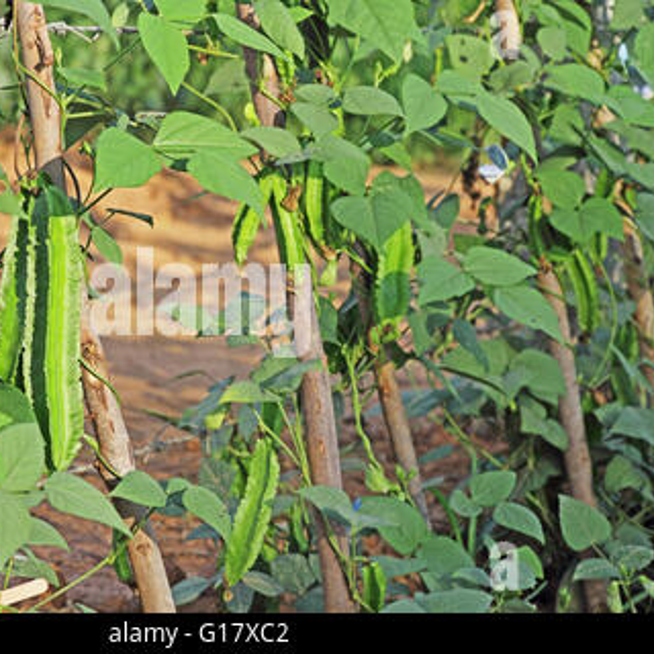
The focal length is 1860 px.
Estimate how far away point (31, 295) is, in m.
1.332
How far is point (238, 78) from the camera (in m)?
1.590
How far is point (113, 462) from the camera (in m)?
1.431
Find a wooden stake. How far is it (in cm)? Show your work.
Location: (571, 419)
Edge pixels: (550, 268), (599, 612)
Apparent size = √((599 − 550)² + (612 − 268)²) = 347 px
Physical size ≈ 36.5 cm
Depth = focal length × physical size ÷ apparent size = 1860 × 36.5 ÷ 347 = 195.6 cm
